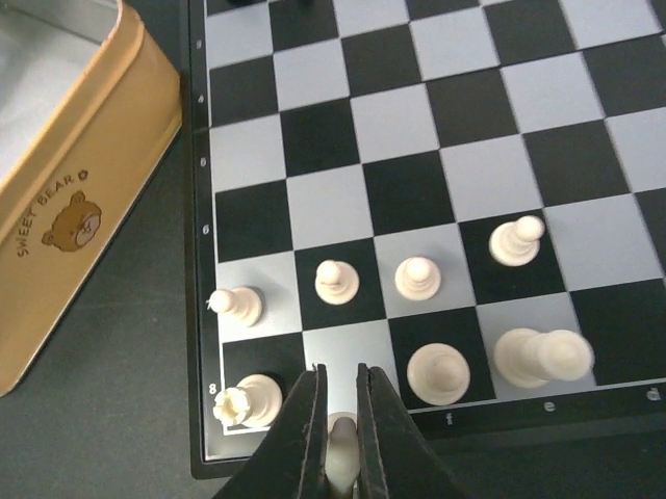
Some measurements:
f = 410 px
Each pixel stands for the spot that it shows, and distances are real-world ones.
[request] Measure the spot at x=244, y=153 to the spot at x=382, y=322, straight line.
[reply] 3.6 in
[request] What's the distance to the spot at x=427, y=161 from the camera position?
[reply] 6.3 in
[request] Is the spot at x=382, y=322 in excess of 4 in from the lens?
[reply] yes
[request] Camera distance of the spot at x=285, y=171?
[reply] 6.7 in
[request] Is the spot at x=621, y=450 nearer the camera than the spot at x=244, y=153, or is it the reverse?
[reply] the spot at x=621, y=450
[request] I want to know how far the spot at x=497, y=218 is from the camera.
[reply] 5.9 in
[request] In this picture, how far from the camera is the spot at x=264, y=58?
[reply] 7.4 in
